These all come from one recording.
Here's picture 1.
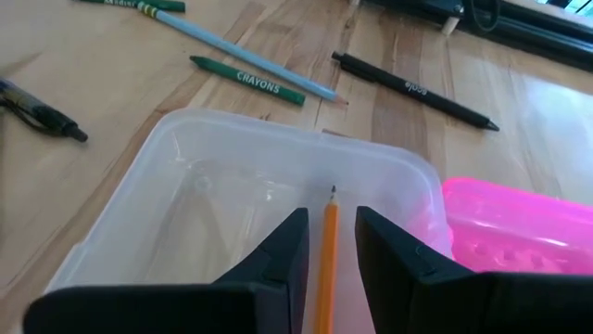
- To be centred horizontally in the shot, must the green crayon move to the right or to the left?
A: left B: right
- B
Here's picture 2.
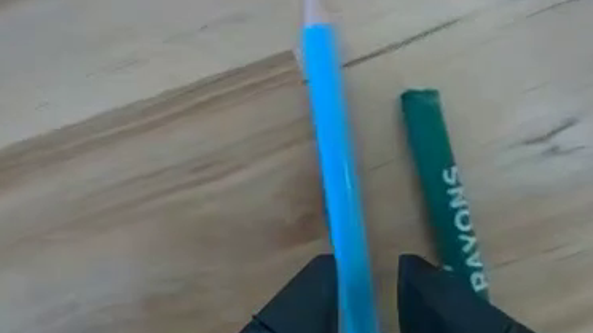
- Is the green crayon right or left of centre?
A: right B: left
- A
